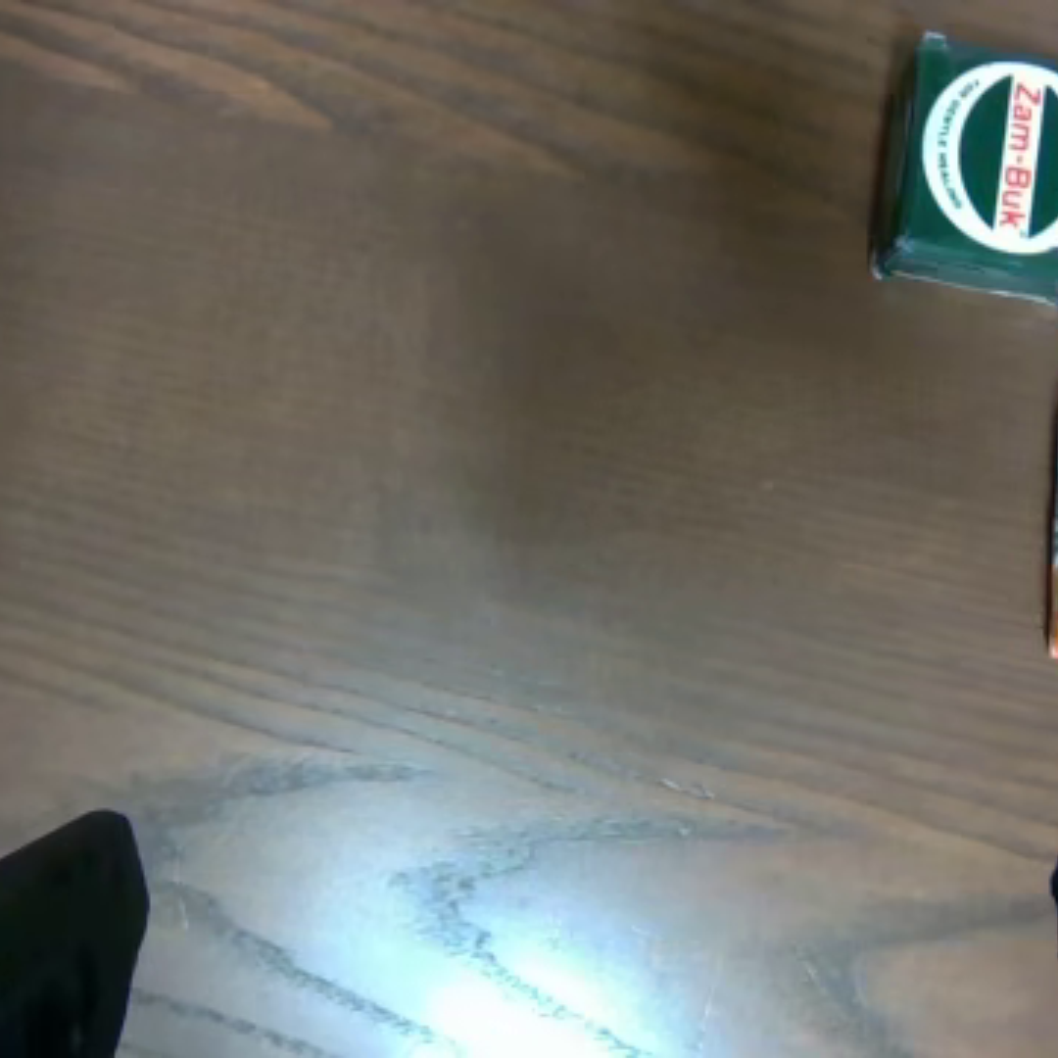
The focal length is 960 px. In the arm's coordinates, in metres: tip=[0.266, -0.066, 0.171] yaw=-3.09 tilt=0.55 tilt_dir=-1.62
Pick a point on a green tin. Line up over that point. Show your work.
Green tin: at (1000, 180)
Going straight down, the gripper lands at: (553, 704)
Offset right in the picture ≈ 0.122 m
Offset up in the picture ≈ 0.146 m
Picture right, in the arm's axes = (cos(yaw), sin(yaw)) = (cos(-3.09), sin(-3.09)) = (-0.999, -0.052)
Picture up, in the arm's axes = (-sin(yaw), cos(yaw)) = (0.052, -0.999)
Move = offset right × picture right + offset up × picture up = 0.122 × (-0.999, -0.052) + 0.146 × (0.052, -0.999) = (-0.114, -0.152) m
Target = tip + move = (0.266, -0.066) + (-0.114, -0.152) = (0.152, -0.218) m
Length of the move = √((-0.114)² + (-0.152)²) = 0.190 m
Lined up already (within 0.02 m)? 0.190 ≥ 0.02, so no
